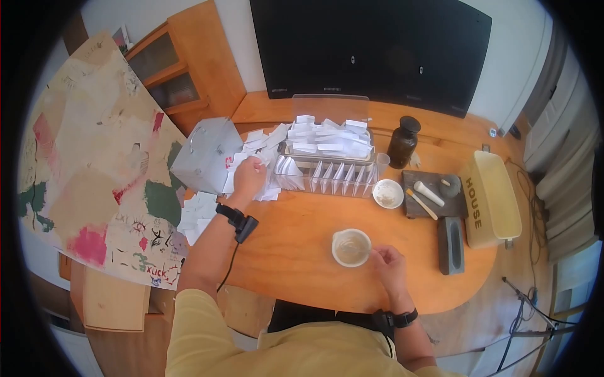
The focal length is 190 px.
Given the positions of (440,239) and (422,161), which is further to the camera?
(422,161)

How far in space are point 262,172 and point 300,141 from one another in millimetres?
149

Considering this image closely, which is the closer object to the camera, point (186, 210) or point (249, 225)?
point (249, 225)

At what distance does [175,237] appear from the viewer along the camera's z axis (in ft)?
3.371

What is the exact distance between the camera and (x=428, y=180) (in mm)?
517

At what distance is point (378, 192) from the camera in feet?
1.820

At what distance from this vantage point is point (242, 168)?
0.439 metres

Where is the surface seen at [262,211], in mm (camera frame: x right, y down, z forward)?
(-145, 60, 558)

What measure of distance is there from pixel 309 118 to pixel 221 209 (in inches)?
15.12

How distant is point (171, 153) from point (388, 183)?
123.0 cm

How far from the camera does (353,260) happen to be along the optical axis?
0.473 meters

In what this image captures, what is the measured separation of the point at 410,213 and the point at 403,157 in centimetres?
16.9

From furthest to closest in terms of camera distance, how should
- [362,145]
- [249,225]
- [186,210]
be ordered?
[186,210] → [362,145] → [249,225]

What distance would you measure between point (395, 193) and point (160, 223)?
50.03 inches

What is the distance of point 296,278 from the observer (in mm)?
472

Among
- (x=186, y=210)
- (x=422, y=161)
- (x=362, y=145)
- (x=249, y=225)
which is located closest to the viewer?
(x=249, y=225)

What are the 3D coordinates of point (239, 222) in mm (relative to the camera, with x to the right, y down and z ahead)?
(-155, 68, 392)

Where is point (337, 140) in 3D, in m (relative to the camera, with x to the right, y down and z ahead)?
(0.068, -0.135, 0.496)

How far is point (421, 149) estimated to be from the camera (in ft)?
2.425

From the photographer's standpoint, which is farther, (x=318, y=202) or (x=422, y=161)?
(x=422, y=161)

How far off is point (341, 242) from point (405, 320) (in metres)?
0.263

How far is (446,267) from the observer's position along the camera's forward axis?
39.8 cm

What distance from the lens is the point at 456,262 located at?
0.386 meters
